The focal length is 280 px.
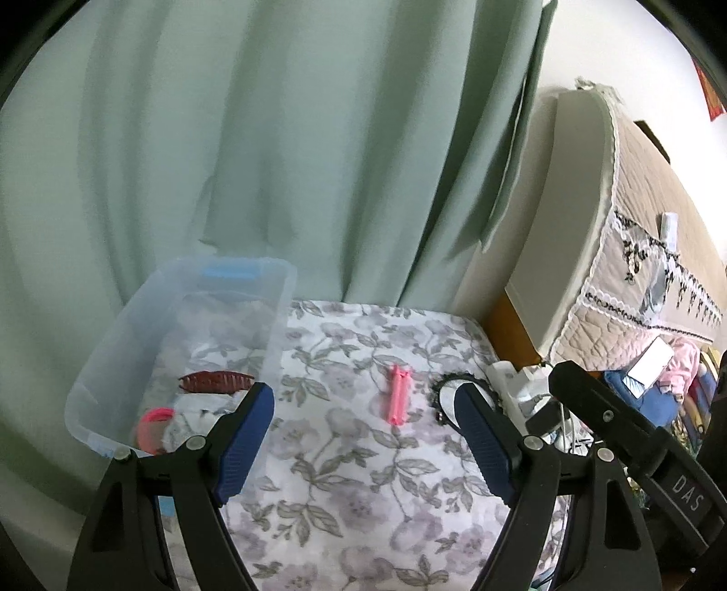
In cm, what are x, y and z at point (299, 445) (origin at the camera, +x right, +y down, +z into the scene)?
(-8.1, 17.4, 33.0)

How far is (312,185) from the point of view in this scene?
398 millimetres

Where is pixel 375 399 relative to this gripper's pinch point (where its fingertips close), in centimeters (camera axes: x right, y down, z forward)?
(2.2, 9.8, 27.7)

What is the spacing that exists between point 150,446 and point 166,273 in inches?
9.54

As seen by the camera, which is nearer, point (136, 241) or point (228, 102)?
point (228, 102)

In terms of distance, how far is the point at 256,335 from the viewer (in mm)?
474

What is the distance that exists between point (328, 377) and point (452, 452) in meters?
0.220

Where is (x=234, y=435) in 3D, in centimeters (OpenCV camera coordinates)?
(-4.1, 4.0, 7.8)

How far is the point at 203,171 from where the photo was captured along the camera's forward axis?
360 mm

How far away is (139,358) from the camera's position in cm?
28.1

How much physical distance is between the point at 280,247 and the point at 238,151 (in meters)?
0.183

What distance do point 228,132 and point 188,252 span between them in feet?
0.751

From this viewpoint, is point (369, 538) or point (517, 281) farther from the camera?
point (517, 281)

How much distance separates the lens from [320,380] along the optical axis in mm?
421

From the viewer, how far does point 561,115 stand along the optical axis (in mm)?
312

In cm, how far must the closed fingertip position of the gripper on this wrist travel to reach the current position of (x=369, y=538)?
25.0

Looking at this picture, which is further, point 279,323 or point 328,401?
point 328,401

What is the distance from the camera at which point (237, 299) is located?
0.394m

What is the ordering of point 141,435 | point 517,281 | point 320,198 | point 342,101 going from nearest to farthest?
point 141,435 < point 342,101 < point 320,198 < point 517,281

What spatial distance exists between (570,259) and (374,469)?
42.7 centimetres

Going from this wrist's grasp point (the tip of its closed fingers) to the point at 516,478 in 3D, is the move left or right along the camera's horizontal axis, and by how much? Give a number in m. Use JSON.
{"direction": "right", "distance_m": 0.045}

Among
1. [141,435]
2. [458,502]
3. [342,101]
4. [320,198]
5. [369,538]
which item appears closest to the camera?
[141,435]

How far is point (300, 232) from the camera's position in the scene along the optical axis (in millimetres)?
442

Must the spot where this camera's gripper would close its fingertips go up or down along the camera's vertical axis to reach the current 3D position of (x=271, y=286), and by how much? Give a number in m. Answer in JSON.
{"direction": "up", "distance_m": 0.071}

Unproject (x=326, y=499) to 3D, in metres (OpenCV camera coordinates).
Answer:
(-0.042, 0.223, 0.276)

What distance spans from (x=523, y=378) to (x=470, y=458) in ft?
0.501

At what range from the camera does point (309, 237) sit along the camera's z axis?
458mm
